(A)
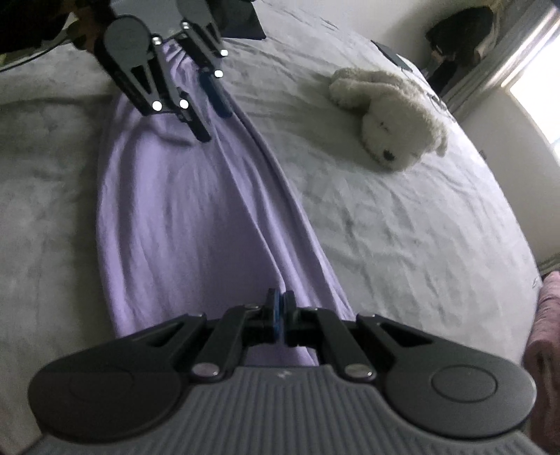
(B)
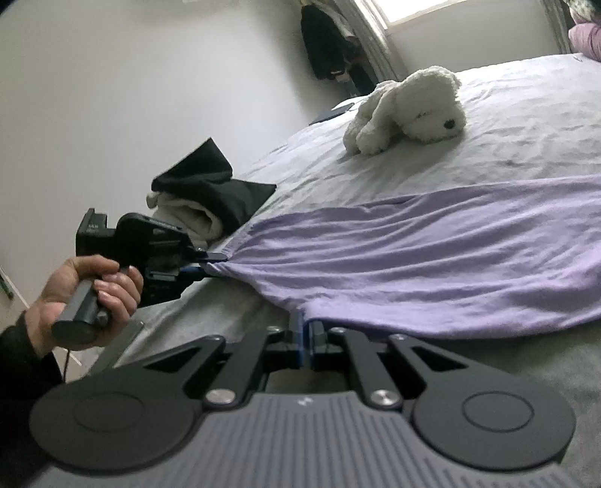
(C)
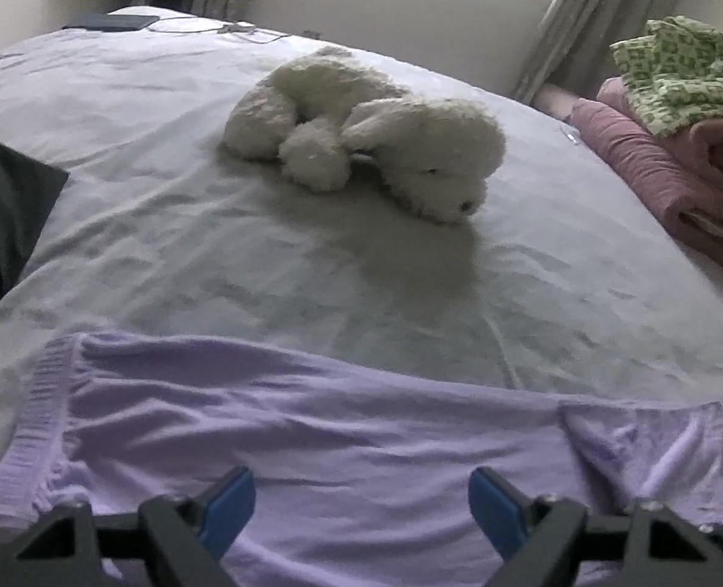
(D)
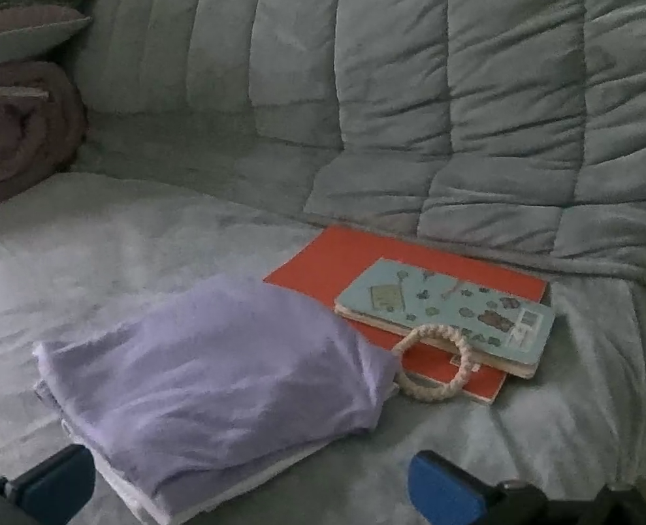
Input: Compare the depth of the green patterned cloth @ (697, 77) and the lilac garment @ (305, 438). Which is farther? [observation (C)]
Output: The green patterned cloth.
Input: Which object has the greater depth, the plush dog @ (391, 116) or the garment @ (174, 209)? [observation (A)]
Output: The plush dog.
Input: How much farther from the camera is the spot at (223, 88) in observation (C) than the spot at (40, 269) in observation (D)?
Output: 11.0 cm.
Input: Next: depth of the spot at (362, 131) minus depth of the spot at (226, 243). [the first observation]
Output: Approx. 18.7 cm.
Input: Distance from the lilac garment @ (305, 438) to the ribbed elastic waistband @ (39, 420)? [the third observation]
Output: Approx. 12.2 cm.
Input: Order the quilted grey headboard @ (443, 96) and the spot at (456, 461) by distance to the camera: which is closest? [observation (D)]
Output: The spot at (456, 461).
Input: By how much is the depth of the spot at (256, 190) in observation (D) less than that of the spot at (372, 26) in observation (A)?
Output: 87.4 cm.
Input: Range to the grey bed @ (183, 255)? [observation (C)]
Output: Approx. 28.7 cm.
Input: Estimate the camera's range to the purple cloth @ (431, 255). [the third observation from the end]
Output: Approx. 16.8 cm.
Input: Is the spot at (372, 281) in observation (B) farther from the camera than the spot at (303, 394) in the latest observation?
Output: No.
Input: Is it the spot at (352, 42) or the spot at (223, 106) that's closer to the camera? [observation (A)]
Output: The spot at (223, 106).
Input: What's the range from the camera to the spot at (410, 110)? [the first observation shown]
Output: Approx. 32.2 cm.
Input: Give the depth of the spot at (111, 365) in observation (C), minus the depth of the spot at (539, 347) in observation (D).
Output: -13.6 cm.
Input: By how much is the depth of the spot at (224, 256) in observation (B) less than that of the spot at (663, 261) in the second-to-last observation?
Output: 24.5 cm.
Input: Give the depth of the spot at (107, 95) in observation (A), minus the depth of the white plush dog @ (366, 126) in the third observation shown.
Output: -16.7 cm.
